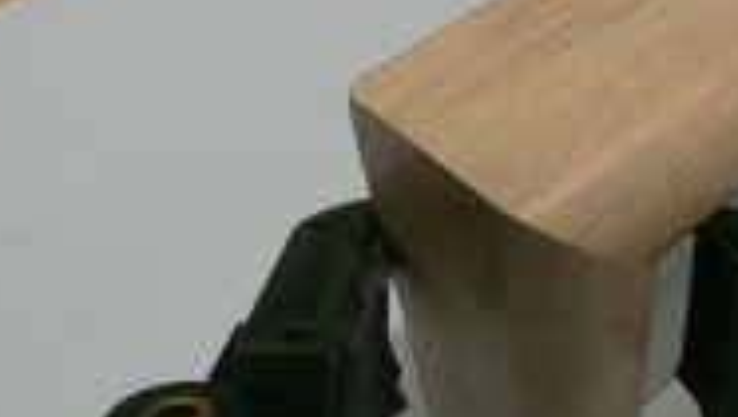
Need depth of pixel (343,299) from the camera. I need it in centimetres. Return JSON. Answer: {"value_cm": 8.0}
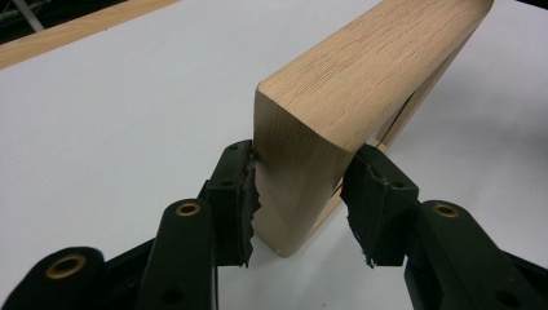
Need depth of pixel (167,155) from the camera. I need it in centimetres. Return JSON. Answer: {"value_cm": 20.9}
